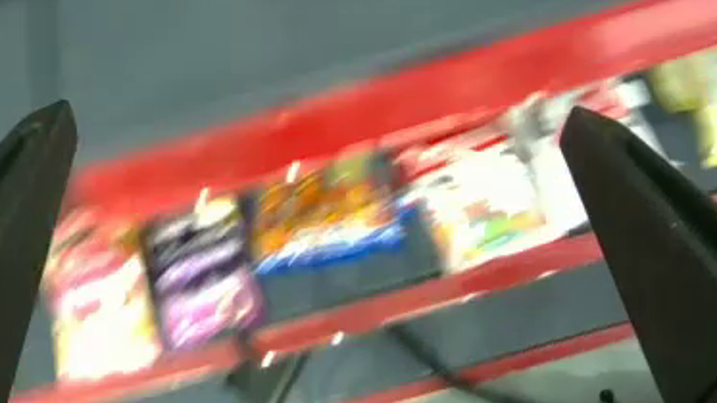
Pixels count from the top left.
Report the point-to-point distance between point [118, 43] and point [129, 89]. Use mm. Digits only. Answer: 38
Report the point-to-point distance between point [187, 279] and point [356, 202]. Use mm. Digits only. Answer: 215
Report the point-to-point distance between point [185, 254] and point [335, 244]. Use mm. Digits only. Answer: 180
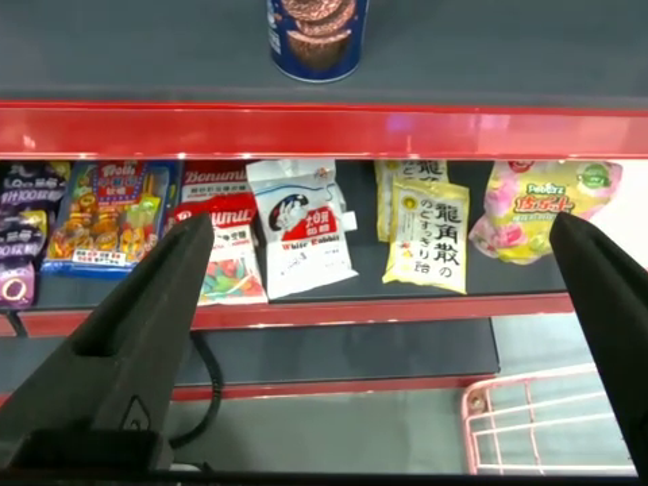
Report the point-to-point distance between point [154, 173] and point [289, 87]. Use mm. Digits only. Answer: 501
Report the point-to-point distance between point [429, 27] and point [340, 421]. Use mm. Digits only. Answer: 927
Report the point-to-point distance between point [570, 401] and point [513, 326]. Use mm. Digits only. Answer: 214
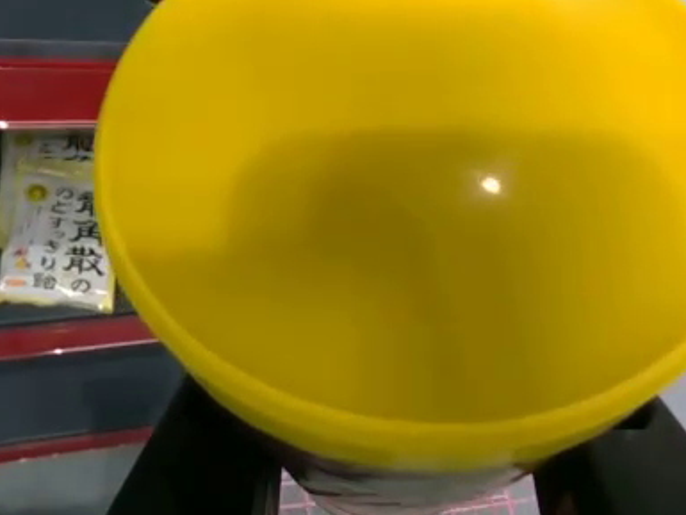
Report the point-to-point distance between point [81, 375] and point [102, 437]. Use mm. Digits only. Answer: 115
Report the point-to-point distance between point [59, 278] and point [73, 145]. Use mm. Digits only. Answer: 187
Report the point-to-point distance between point [15, 36] and point [20, 209]. Use mm. Digits only. Answer: 418
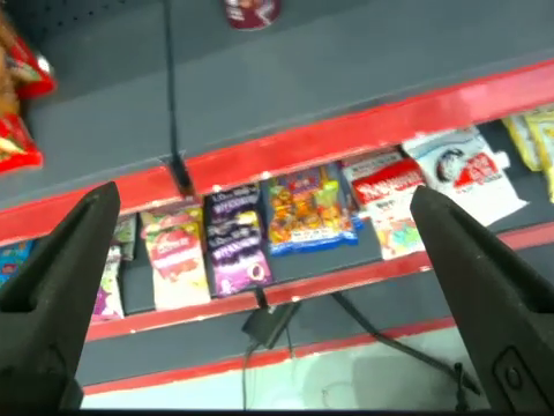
Report the point-to-point distance between point [525, 131] and point [14, 67]. Use mm. Digits only. Answer: 869
Report the point-to-point distance between point [499, 299] and point [23, 27]. Use mm. Digits only. Answer: 660
Report the point-to-point distance between point [469, 309] and point [242, 131]. Use mm. Digits only. Answer: 291
